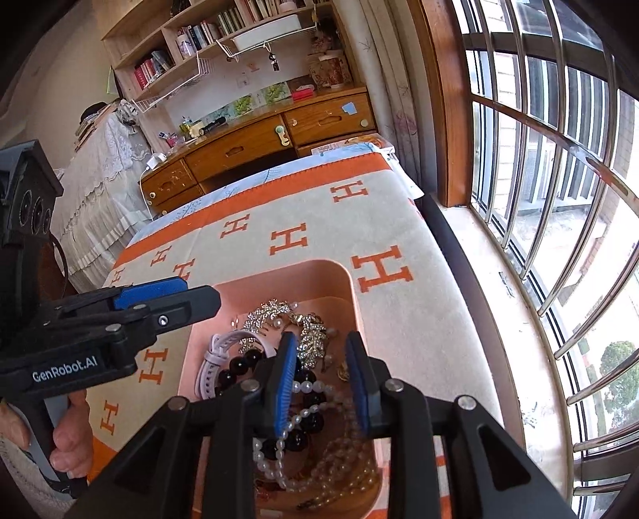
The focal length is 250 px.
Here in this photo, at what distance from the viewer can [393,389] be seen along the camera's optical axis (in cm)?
7.4

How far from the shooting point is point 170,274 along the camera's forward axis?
324mm

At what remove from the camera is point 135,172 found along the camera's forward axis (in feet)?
3.27

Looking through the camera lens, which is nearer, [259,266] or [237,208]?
[259,266]

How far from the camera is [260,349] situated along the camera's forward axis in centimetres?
17.4

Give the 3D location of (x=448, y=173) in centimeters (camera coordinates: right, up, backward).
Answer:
(41.3, 32.8, -66.0)

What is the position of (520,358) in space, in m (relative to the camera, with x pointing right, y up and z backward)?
(0.446, -0.186, -0.383)

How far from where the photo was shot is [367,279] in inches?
8.28

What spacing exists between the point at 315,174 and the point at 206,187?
0.89 m

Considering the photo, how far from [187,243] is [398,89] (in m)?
0.83

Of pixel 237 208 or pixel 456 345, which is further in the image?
pixel 237 208

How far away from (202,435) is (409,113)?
0.98 metres

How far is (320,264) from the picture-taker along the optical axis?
0.586 feet

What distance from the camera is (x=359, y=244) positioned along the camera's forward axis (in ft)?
0.79

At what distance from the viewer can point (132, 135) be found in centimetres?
91.0

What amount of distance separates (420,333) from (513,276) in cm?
56.6

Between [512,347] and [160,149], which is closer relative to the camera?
[512,347]

